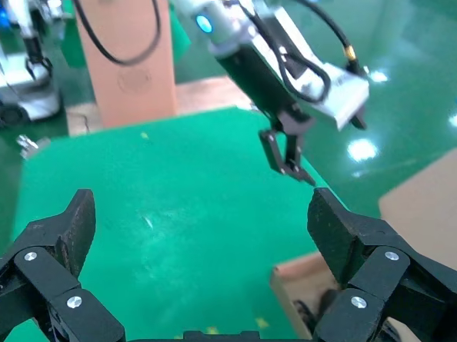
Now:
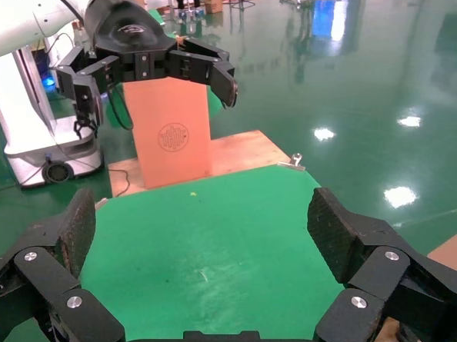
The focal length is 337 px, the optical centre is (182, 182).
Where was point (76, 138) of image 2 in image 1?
[29, 78]
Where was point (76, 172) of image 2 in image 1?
[31, 116]
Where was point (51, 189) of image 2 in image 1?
[3, 134]
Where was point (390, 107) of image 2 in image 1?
[361, 57]
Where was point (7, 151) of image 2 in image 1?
out of view
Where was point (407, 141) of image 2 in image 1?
[373, 92]
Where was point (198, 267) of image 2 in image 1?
[144, 211]
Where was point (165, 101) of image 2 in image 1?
[124, 36]
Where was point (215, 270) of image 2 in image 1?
[162, 214]
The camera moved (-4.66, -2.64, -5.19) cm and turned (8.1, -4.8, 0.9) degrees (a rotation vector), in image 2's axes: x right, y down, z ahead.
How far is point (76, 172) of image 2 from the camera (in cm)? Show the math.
Same point in image 1: (31, 116)
Lens distortion: small
With the camera's turn undone = (31, 116) rotated by (-8.1, 4.8, -0.9) degrees = (65, 168)
Parallax in x = 65 - 76 = -11 px
Pixels from centre = 65 - 182 = -117 px
Depth = (focal length · move right - pixels from centre · move ahead) / parallax = (337 · (-4.66) - (-117) · (-5.19)) / (-11) = (-1570.42 - 607.23) / (-11) = -2177.65 / (-11) = 198.0 cm
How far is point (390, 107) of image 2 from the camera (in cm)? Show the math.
Same point in image 1: (361, 57)
Lens distortion: small
With the camera's turn undone = (361, 57) rotated by (-8.1, 4.8, -0.9) degrees = (389, 101)
Parallax in y = 101 - 107 = -6 px, too small to triangulate
Depth ≈ 201.7 cm
